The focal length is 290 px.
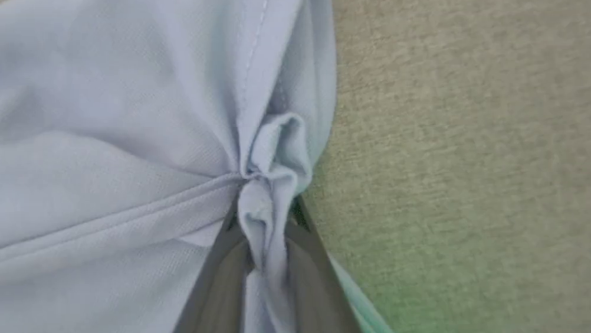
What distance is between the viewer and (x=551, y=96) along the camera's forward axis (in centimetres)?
9.6

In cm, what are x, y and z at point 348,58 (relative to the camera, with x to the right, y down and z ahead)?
(1.8, -3.6, 9.7)

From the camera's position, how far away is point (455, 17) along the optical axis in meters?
0.097

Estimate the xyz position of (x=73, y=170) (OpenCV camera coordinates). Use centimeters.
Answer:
(-7.4, 0.2, 9.0)

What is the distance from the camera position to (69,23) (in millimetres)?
86

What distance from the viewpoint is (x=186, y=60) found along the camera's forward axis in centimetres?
8.6

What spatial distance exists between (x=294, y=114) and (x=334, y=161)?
2.2 cm

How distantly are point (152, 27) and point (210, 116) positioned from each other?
3.6 cm

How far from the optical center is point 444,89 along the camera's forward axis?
0.096 m

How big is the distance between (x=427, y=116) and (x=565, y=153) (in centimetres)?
4.4

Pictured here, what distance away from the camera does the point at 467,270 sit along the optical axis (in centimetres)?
9.7

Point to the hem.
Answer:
(263, 198)

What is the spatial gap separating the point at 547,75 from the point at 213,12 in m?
0.107

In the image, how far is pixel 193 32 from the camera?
83mm

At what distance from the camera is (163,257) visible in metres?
0.093
